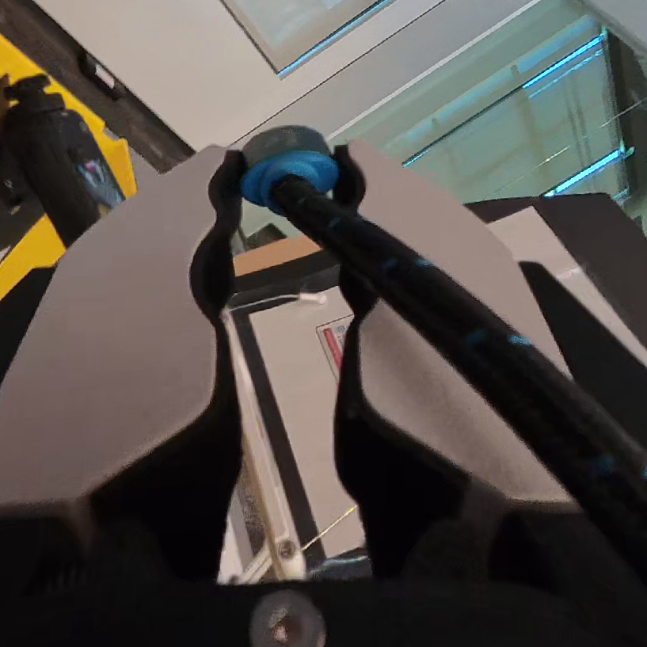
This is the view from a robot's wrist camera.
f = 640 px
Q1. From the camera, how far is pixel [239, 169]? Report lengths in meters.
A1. 0.119

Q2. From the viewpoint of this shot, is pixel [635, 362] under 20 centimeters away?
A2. yes

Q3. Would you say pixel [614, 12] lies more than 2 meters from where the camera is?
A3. yes

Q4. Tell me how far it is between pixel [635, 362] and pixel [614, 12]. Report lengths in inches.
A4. 150.0

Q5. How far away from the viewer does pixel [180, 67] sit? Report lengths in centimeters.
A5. 327.9

